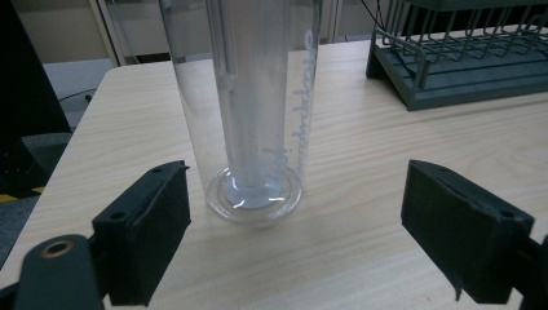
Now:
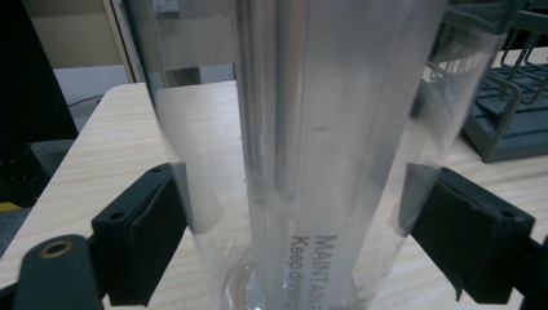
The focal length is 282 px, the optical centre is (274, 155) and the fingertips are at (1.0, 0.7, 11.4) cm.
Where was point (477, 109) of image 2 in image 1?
[405, 71]
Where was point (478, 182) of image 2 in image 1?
[401, 123]
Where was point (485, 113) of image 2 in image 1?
[410, 74]
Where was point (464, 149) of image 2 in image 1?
[396, 103]
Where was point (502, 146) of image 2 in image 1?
[419, 98]
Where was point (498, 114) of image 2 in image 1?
[418, 74]
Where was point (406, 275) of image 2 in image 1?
[336, 175]
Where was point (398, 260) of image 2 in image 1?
[332, 168]
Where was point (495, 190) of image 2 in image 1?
[412, 128]
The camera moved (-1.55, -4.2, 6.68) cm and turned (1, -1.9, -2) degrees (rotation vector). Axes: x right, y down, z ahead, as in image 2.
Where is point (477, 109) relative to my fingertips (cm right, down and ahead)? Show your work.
In image 1: (405, 71)
Lens distortion: small
Without the rotation = (405, 71) rotated by (-1, 1.9, 2) degrees = (419, 80)
Disparity in x = 419 - 477 = -58 px
Pixels from centre = 419 - 274 = 145 px
Depth = (focal length * move right - pixels from centre * move ahead) / disparity = (282 * (-1.55) - 145 * 6.68) / (-58) = (-437.1 - 968.6) / (-58) = -1405.7 / (-58) = 24.2 cm
Right of the camera ~ 17.7 cm
Down from the camera ~ -4.0 cm
From the fingertips = (right, down, depth) - fingertips = (17.7, -4.0, 24.2) - (1.0, 0.7, 11.4) = (16.7, -4.7, 12.8) cm
Between the fingers? no
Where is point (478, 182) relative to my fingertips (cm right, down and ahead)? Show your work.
In image 1: (401, 123)
Lens distortion: small
Without the rotation = (401, 123) rotated by (-1, 1.9, 2) degrees = (413, 132)
Disparity in x = 413 - 478 = -65 px
Pixels from centre = 413 - 274 = 139 px
Depth = (focal length * move right - pixels from centre * move ahead) / disparity = (282 * (-1.55) - 139 * 6.68) / (-65) = (-437.1 - 928.52) / (-65) = -1365.62 / (-65) = 21.0 cm
Right of the camera ~ 15.4 cm
Down from the camera ~ 2.1 cm
From the fingertips = (right, down, depth) - fingertips = (15.4, 2.1, 21.0) - (1.0, 0.7, 11.4) = (14.4, 1.4, 9.6) cm
Between the fingers? no
